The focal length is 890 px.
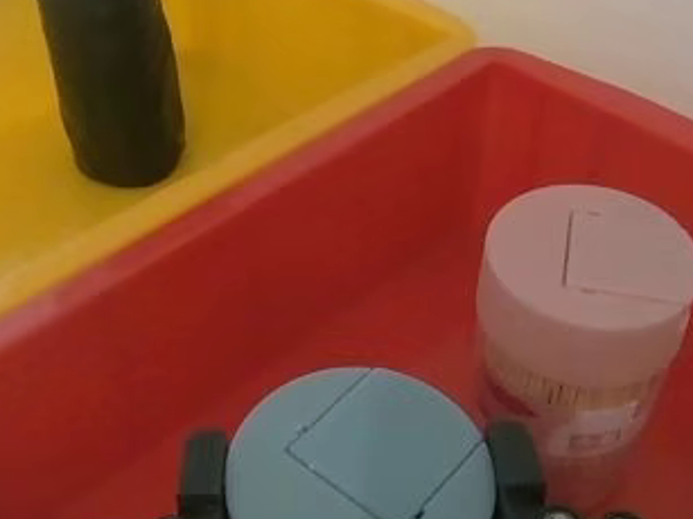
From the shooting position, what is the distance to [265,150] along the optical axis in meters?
0.256

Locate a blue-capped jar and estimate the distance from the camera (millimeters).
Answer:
(353, 486), 152 millimeters

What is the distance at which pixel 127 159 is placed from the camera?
352 millimetres

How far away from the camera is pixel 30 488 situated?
0.225 meters

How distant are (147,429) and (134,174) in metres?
0.141

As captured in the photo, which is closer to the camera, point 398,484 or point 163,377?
point 398,484

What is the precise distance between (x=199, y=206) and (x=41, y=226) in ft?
0.437

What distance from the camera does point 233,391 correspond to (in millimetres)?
268

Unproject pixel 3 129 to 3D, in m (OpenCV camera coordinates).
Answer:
(-0.151, -0.057, 0.385)

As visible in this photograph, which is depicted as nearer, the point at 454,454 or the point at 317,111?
the point at 454,454

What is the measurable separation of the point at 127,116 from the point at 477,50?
0.136 metres

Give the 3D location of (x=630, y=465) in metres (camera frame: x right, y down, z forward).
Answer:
(0.077, 0.056, 0.246)

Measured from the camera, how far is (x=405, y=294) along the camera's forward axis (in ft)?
0.982

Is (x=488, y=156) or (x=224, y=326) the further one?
(x=488, y=156)

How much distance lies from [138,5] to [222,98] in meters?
0.086

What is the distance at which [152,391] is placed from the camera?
9.56 inches

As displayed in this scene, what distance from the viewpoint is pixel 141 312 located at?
8.96 inches

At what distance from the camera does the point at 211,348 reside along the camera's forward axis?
253 millimetres
